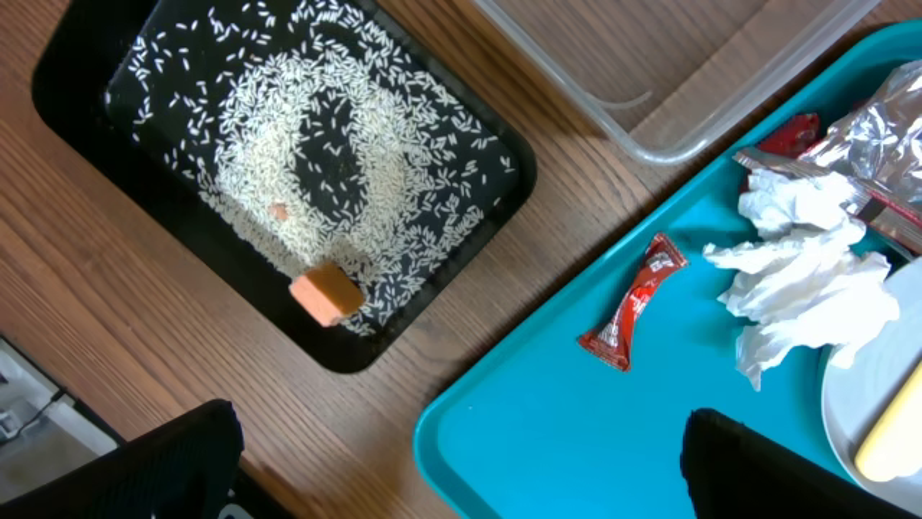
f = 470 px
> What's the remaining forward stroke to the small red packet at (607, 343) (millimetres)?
168
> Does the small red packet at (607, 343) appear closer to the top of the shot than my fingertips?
yes
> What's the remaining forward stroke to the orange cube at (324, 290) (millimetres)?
181
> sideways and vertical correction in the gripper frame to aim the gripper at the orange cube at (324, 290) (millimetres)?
left by 85; down by 72
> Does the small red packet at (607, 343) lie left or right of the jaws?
right
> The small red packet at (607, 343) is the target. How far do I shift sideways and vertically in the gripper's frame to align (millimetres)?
right by 90; down by 102
